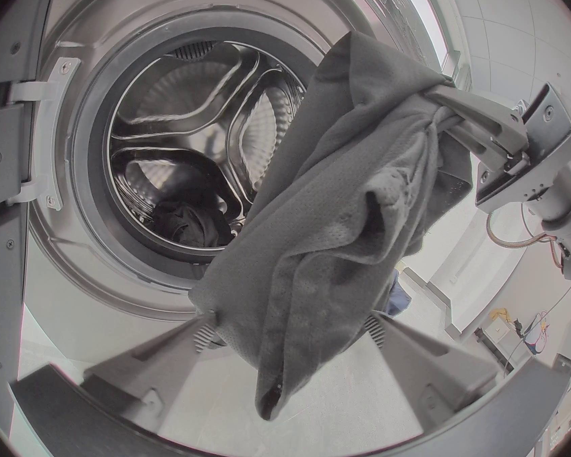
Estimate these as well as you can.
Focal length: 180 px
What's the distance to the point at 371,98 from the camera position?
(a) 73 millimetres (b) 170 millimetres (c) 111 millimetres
a
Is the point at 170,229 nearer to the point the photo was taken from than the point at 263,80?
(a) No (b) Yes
b
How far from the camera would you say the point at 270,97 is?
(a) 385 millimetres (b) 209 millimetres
a
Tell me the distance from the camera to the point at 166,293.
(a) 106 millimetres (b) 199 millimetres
b
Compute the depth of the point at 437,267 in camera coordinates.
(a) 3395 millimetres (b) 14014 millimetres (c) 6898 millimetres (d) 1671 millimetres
d
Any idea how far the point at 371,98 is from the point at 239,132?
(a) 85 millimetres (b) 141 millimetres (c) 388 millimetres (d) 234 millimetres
c
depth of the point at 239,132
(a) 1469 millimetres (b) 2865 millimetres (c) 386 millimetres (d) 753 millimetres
c
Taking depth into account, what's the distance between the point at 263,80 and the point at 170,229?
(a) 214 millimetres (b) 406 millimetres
b
